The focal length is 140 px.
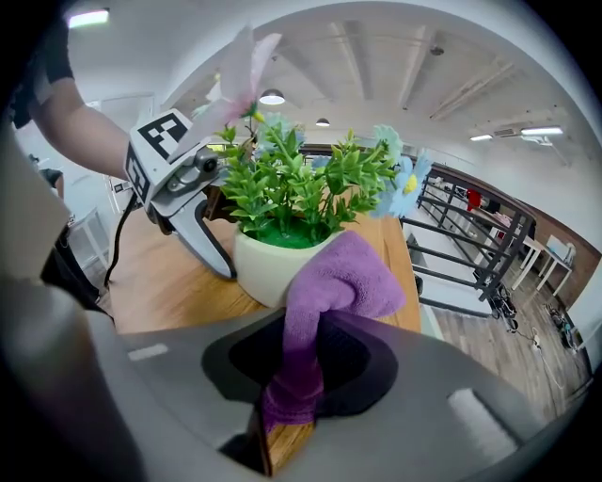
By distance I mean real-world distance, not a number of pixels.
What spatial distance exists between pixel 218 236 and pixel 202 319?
0.190 metres

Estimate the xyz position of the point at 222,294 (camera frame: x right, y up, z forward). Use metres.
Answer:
(-0.106, -0.070, 0.164)

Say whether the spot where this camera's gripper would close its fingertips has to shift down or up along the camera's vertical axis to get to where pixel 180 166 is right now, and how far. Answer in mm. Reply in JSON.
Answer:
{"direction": "up", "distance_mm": 127}

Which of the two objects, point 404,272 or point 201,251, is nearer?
point 201,251

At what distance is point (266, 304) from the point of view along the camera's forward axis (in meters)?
0.145

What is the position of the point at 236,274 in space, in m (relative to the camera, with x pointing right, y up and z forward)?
(-0.077, -0.039, 0.151)

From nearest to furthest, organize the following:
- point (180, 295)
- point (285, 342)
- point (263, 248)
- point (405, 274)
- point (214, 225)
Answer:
1. point (285, 342)
2. point (263, 248)
3. point (180, 295)
4. point (405, 274)
5. point (214, 225)

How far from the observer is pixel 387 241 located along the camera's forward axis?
0.275 meters

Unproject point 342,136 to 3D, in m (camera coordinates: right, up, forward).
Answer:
(1.599, 4.253, 4.901)

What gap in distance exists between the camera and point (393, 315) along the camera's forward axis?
142mm

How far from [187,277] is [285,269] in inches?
7.03

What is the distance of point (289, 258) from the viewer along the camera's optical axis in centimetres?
11.8

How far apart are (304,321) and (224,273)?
0.099 meters

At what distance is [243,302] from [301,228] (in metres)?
0.115

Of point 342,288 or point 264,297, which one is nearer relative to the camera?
point 342,288

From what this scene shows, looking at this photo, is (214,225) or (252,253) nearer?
(252,253)

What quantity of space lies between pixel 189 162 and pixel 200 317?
17.2 centimetres

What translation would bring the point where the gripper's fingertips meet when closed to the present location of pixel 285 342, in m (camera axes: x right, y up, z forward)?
(-0.005, -0.017, -0.021)

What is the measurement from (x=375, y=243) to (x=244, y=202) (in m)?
0.252

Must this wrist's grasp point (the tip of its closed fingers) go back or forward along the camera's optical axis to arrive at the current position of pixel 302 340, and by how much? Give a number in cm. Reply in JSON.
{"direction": "back", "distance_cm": 2.2}

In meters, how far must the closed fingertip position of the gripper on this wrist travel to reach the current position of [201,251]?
0.104

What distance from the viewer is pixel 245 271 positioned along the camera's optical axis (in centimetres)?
13.9

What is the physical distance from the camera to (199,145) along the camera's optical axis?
0.113 m

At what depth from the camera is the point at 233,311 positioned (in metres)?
0.147

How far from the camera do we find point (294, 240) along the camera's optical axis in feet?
0.435

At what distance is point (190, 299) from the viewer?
0.151 m

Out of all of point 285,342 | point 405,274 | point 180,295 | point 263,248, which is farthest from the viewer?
point 405,274
